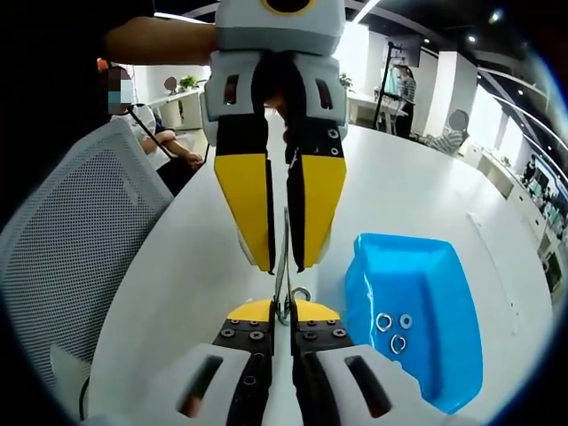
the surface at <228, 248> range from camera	19.3 cm
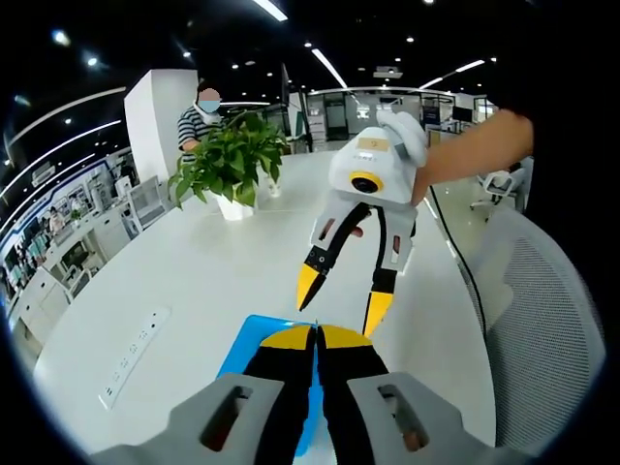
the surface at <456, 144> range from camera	20.1 cm
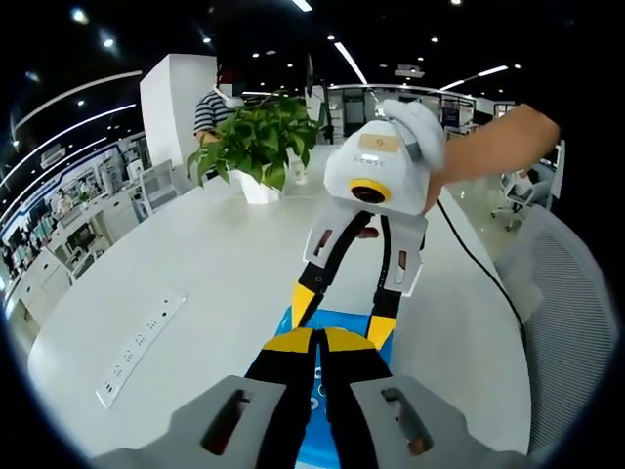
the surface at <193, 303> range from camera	30.4 cm
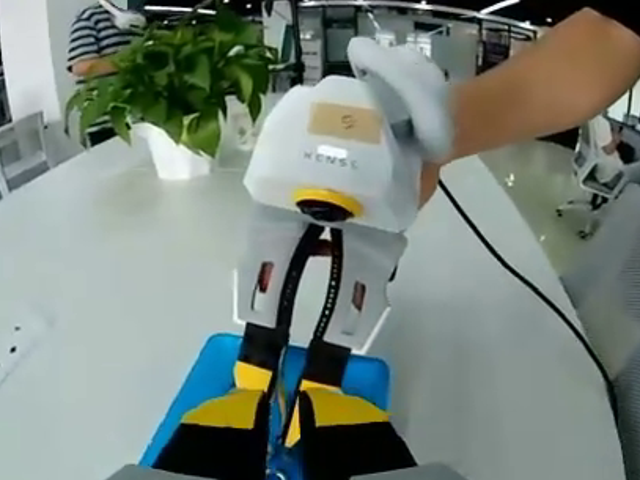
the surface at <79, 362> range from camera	23.2 cm
